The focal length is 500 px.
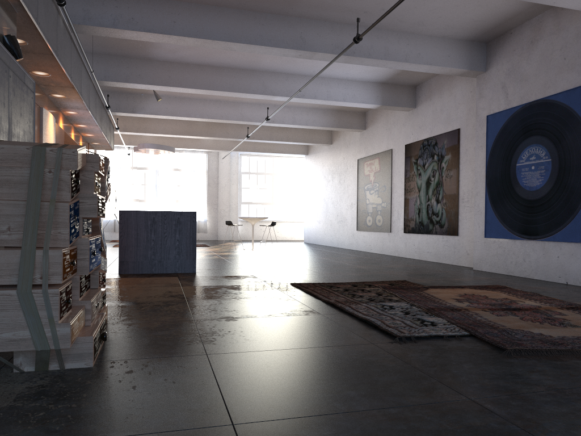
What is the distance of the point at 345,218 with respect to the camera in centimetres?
1586

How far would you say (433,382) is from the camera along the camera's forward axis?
8.44ft

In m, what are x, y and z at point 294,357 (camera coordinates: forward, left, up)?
(3.03, 0.11, -0.77)

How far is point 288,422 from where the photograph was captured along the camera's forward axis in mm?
2047

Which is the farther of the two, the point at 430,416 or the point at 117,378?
the point at 117,378

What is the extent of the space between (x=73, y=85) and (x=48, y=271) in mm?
5438

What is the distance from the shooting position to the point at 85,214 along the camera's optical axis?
10.3ft

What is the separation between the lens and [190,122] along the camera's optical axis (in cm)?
1572

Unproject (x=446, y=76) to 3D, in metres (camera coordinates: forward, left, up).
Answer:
(10.36, -2.77, 3.15)

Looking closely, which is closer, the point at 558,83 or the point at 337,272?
the point at 558,83

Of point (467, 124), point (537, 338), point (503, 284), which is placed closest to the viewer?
point (537, 338)

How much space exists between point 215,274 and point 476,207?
186 inches

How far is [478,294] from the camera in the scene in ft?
18.4

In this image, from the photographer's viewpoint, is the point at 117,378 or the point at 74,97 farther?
the point at 74,97

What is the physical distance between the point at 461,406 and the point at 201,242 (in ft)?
58.5

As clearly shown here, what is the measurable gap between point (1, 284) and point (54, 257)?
0.89 ft

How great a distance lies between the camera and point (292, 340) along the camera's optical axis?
3.46 m

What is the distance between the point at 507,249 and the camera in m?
8.18

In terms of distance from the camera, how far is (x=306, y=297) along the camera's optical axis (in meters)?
5.42

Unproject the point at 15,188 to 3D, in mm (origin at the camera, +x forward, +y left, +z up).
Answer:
(2733, 1615, 219)

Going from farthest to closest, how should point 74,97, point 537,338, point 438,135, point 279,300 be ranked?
point 438,135
point 74,97
point 279,300
point 537,338

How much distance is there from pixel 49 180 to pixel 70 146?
27cm

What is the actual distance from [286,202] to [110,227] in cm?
750
